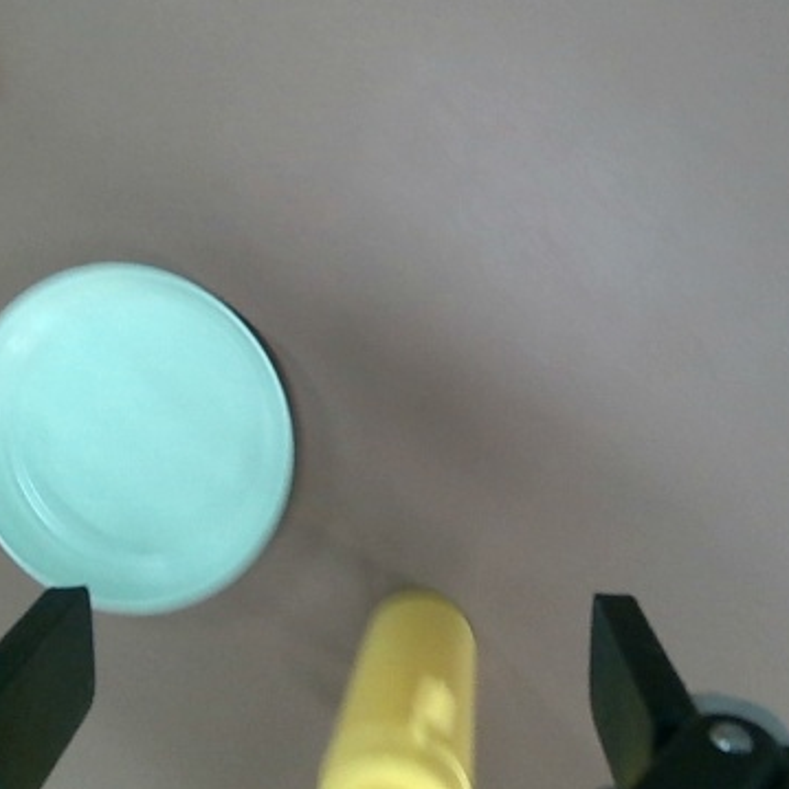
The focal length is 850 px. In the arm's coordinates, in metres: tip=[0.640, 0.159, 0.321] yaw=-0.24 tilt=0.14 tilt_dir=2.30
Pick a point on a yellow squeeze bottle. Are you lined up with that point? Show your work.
Yellow squeeze bottle: pixel (396, 768)
Where the gripper would land: (449, 389)
Error right in the picture ≈ -0.012 m
Error up in the picture ≈ -0.128 m
Picture right, in the arm's axes = (cos(yaw), sin(yaw)) = (cos(-0.24), sin(-0.24)) = (0.971, -0.238)
Picture up, in the arm's axes = (-sin(yaw), cos(yaw)) = (0.238, 0.971)
Move = error right × picture right + error up × picture up = -0.012 × (0.971, -0.238) + (-0.128) × (0.238, 0.971) = (-0.042, -0.121) m
Target = tip + move = (0.640, 0.159) + (-0.042, -0.121) = (0.598, 0.038) m
Length of the move = √((-0.042)² + (-0.121)²) = 0.128 m
Lined up (within 0.02 m)? 0.128 ≥ 0.02, so no
